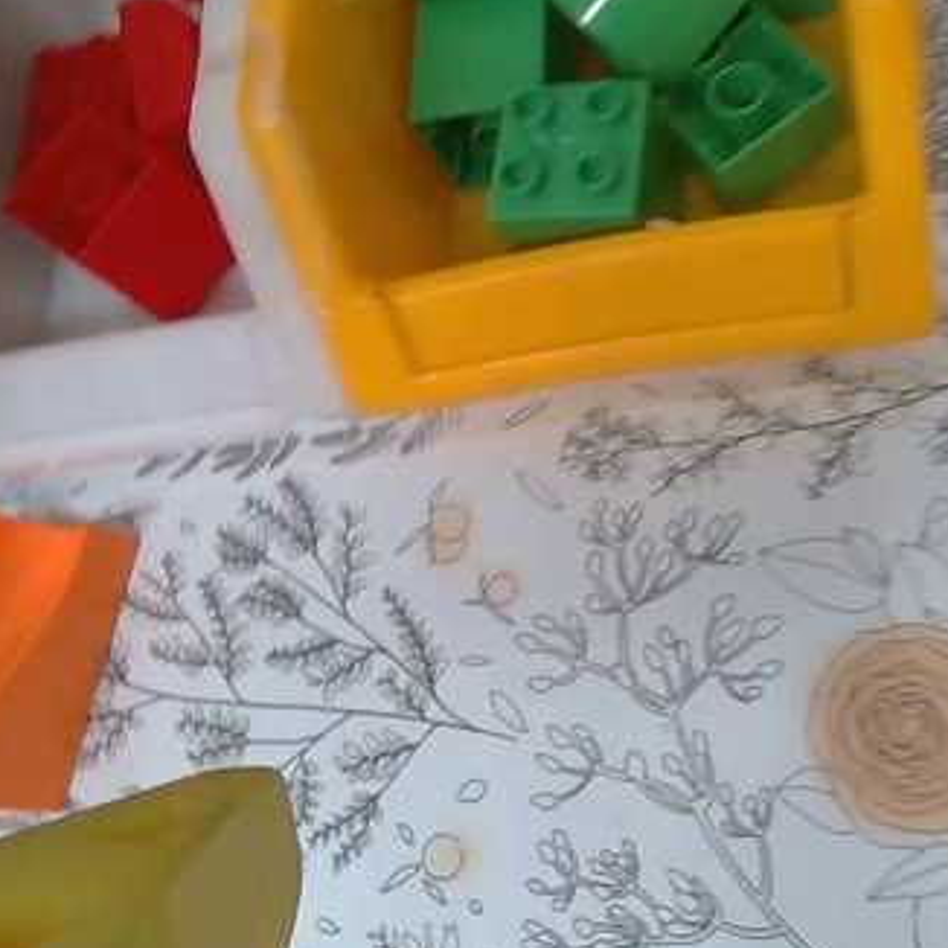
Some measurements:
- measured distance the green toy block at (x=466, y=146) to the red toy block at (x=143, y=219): 7.9 centimeters
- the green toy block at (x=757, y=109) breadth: 3.4 centimeters
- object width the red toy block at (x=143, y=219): 3.3 centimeters
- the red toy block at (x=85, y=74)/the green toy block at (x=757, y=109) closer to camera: The green toy block
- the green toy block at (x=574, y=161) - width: 3.9 centimeters
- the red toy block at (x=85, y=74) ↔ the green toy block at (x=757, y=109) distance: 18.4 centimeters
